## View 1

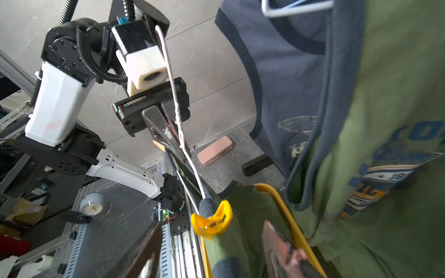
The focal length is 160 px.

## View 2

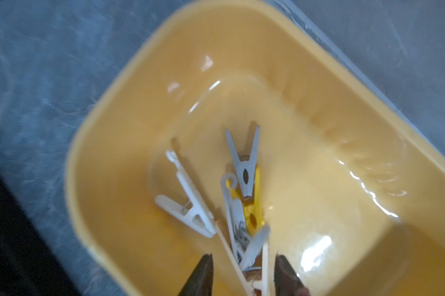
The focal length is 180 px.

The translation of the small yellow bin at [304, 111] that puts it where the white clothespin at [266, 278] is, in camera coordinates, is 0.03 m left, 0.13 m down and 0.00 m forward.
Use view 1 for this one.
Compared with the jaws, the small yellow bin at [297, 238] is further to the right in the image.
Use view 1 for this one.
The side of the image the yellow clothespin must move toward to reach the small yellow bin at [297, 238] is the right.
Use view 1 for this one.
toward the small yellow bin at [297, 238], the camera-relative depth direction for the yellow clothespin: farther
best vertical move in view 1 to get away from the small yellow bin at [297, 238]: up
